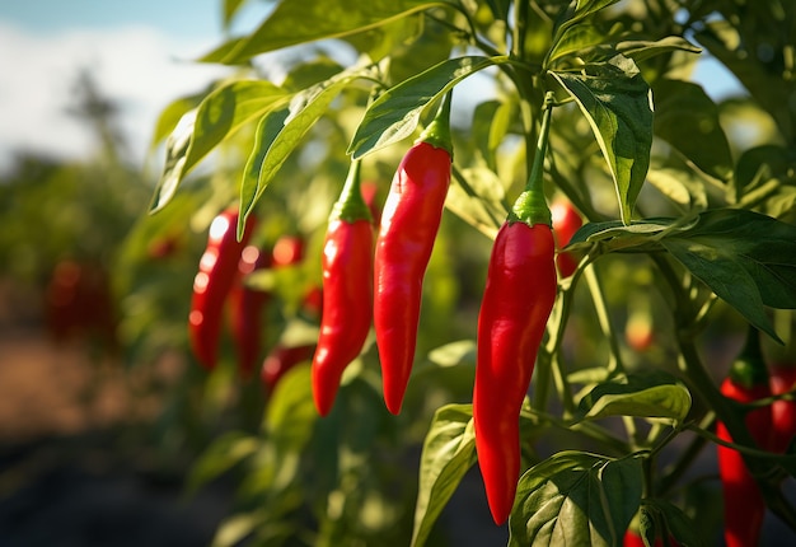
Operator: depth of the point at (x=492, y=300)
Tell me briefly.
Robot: The depth of the point at (x=492, y=300) is 42 cm.
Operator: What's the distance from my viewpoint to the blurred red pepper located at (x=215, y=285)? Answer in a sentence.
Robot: The image puts the blurred red pepper located at (x=215, y=285) at a depth of 65 cm.
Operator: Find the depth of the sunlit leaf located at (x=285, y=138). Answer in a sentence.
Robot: The camera sees the sunlit leaf located at (x=285, y=138) at a depth of 41 cm.
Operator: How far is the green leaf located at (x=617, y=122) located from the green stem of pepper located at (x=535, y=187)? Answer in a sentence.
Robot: The 3D distance between the green leaf located at (x=617, y=122) and the green stem of pepper located at (x=535, y=187) comes to 4 cm.
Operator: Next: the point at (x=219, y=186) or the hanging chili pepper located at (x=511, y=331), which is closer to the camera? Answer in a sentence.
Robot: Of the point at (x=219, y=186) and the hanging chili pepper located at (x=511, y=331), nearest the camera position is the hanging chili pepper located at (x=511, y=331).
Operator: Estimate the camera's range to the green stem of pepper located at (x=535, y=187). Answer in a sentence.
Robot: The scene depth at the green stem of pepper located at (x=535, y=187) is 42 cm.
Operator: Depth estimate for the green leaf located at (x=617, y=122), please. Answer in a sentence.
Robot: The image puts the green leaf located at (x=617, y=122) at a depth of 39 cm.
